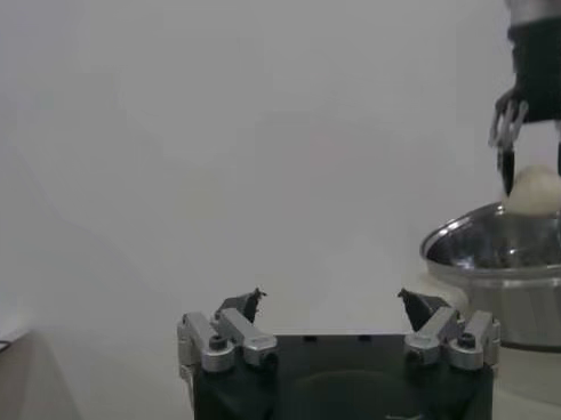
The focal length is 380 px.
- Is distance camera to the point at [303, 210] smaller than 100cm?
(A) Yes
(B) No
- A
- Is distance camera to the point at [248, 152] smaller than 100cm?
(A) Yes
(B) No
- A
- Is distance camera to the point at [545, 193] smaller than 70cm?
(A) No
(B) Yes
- B
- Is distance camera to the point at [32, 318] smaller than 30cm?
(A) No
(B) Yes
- A
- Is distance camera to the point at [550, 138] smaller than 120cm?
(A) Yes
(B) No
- A
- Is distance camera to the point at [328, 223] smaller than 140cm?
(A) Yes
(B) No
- A
